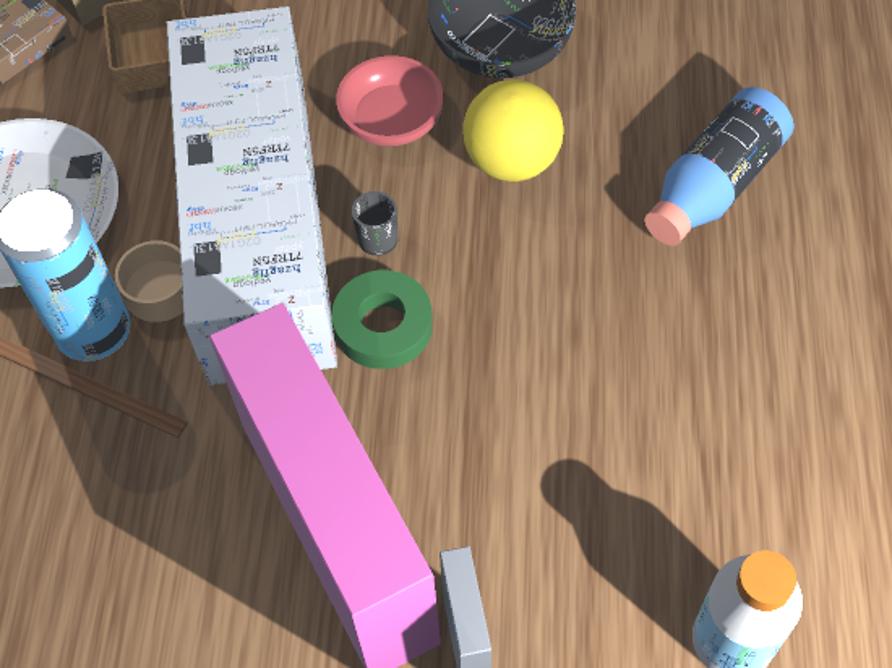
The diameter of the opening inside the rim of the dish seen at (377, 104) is 0.07 m.
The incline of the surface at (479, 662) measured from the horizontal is 90 deg.
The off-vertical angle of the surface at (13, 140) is 61 deg.
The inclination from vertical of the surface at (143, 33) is 90 deg.
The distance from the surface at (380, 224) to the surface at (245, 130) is 0.12 m.
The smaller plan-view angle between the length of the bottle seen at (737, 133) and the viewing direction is 42 deg.
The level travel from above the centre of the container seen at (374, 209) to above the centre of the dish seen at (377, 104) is 0.11 m.
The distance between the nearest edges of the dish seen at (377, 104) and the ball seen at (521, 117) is 0.03 m.
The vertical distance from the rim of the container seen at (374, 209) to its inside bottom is 0.03 m.
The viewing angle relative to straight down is 30 deg.
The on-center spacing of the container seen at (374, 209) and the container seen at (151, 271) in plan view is 0.16 m.
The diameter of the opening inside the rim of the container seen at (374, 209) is 0.03 m.
